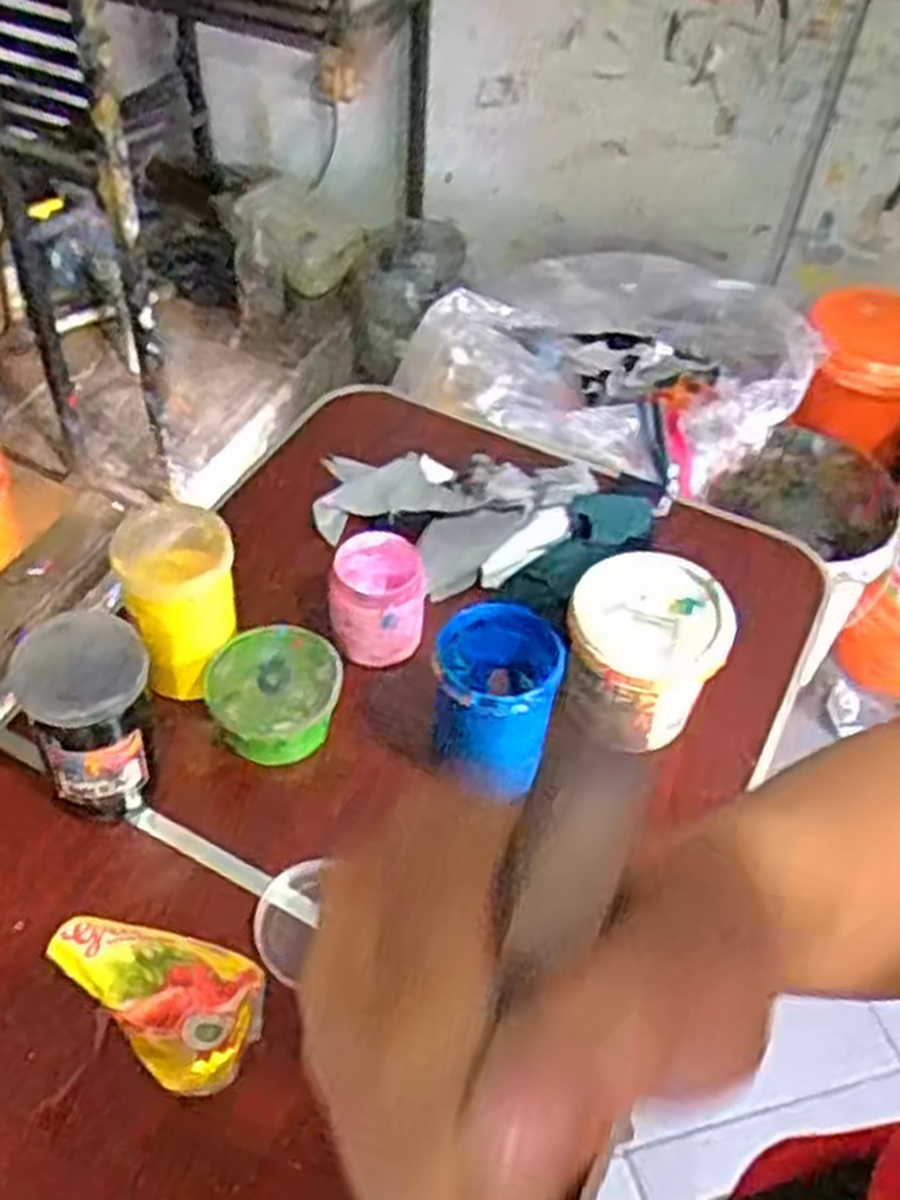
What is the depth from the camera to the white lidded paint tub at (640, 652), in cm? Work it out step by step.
Edge pixels: (650, 550), (650, 753)
Real span across the view ≈ 17.4 cm
Span in the image = 753 - 550 = 203 px
Focal length ≈ 1070 px
Distance = focal length × real span / span in the image = 1070 × 17.4 / 203 = 91.7 cm
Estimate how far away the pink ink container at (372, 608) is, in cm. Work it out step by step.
Edge pixels: (377, 530), (377, 669)
Real span across the view ≈ 12.7 cm
Span in the image = 669 - 530 = 139 px
Distance = focal length × real span / span in the image = 1070 × 12.7 / 139 = 97.8 cm
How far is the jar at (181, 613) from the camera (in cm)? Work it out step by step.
Edge pixels: (141, 508), (200, 699)
Real span across the view ≈ 17.4 cm
Span in the image = √((200 - 141)² + (699 - 508)²) = 200 px
Distance = focal length × real span / span in the image = 1070 × 17.4 / 200 = 93.1 cm
